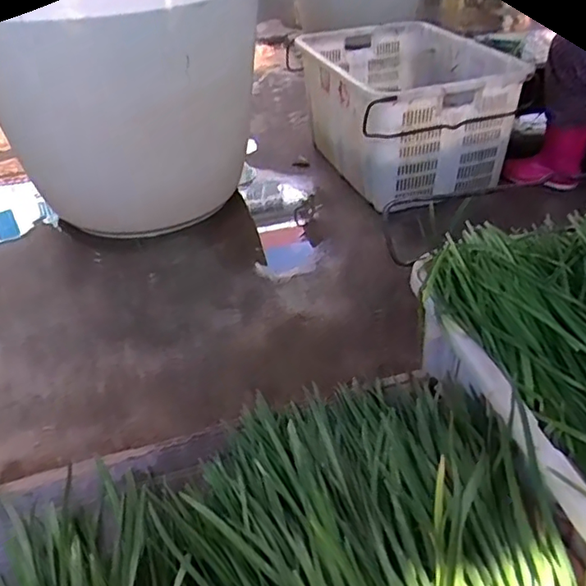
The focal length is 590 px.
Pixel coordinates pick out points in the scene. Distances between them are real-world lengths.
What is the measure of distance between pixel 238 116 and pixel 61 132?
45.2cm

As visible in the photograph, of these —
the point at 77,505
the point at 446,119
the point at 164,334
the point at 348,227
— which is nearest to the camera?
the point at 77,505

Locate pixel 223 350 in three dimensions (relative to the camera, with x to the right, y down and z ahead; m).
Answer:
(-0.145, 0.119, 1.227)

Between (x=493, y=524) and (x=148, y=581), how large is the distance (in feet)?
1.062

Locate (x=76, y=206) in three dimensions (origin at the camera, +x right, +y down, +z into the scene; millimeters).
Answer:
(-599, -240, 1630)

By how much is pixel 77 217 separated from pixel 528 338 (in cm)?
135.2

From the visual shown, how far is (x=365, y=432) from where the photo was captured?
0.671 m

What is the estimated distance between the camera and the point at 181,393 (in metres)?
1.128

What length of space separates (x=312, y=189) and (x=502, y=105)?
63.1 centimetres

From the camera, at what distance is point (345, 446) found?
2.168ft

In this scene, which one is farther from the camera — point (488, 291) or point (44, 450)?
point (44, 450)

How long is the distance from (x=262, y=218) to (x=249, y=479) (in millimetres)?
1324

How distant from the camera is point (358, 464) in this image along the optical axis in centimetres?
63.1

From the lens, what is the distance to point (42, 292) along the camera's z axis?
1.454 metres

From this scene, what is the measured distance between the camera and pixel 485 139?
1497mm

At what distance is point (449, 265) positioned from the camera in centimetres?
73.4

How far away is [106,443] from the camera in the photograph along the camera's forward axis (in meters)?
1.065

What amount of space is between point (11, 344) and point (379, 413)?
96.1 cm

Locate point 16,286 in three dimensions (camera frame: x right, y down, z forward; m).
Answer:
(-0.692, -0.015, 1.475)

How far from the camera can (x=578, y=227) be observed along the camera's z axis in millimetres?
753

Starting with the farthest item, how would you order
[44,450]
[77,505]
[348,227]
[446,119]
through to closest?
[348,227] > [446,119] > [44,450] > [77,505]

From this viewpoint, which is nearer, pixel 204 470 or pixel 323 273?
pixel 204 470

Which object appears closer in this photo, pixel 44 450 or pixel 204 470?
pixel 204 470
